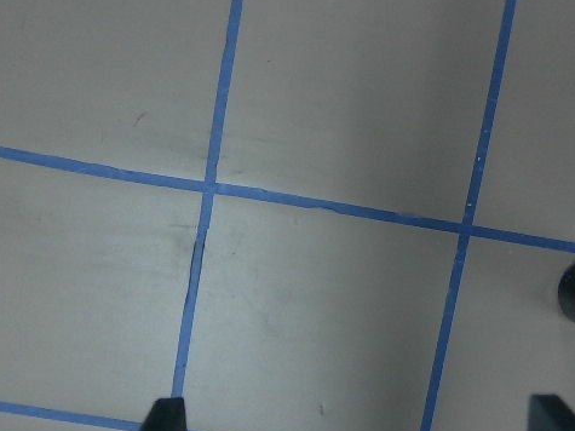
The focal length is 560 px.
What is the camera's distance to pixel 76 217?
51.8 cm

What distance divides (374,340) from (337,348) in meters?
0.036

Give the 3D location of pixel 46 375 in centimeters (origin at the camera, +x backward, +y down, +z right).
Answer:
(-53.7, 15.0, -22.5)

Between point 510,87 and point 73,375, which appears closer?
point 510,87

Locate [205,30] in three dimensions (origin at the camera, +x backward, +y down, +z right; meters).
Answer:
(-0.497, -0.164, -0.073)

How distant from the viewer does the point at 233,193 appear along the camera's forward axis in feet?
1.688

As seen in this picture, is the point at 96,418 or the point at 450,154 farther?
the point at 96,418

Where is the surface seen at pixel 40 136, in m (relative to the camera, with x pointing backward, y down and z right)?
(-0.509, -0.071, -0.221)

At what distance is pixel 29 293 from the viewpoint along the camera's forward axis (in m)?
0.527

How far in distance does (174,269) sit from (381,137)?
22.6 centimetres

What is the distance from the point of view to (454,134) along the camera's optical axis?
0.507 m

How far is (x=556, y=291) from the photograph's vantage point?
525 millimetres

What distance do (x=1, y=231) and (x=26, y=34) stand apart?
17.8cm

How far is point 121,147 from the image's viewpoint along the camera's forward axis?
510 mm

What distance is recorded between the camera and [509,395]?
537 mm

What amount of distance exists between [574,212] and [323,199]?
0.776ft

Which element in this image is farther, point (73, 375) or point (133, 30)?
point (73, 375)

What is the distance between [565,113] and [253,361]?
14.62 inches

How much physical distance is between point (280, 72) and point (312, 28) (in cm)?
4.8

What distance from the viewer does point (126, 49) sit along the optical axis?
0.500 metres

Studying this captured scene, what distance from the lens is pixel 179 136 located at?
50.9 centimetres
